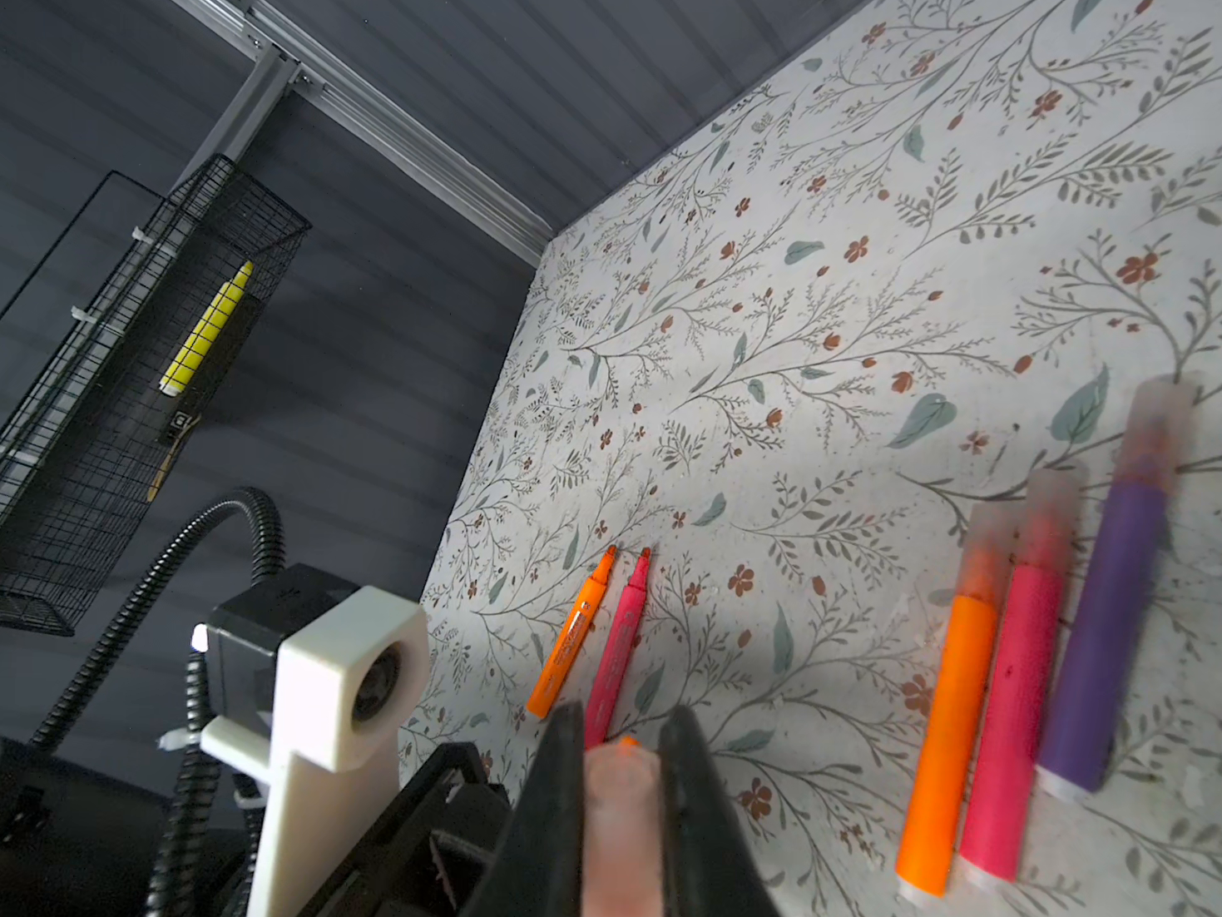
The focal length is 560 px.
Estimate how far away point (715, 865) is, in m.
0.061
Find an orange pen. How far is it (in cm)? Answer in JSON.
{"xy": [586, 607], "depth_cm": 38.7}
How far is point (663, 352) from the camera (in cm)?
46.2
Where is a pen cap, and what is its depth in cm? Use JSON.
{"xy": [1163, 402], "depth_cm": 19.1}
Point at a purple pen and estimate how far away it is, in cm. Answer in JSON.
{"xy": [1090, 686], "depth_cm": 17.4}
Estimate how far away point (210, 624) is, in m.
0.140
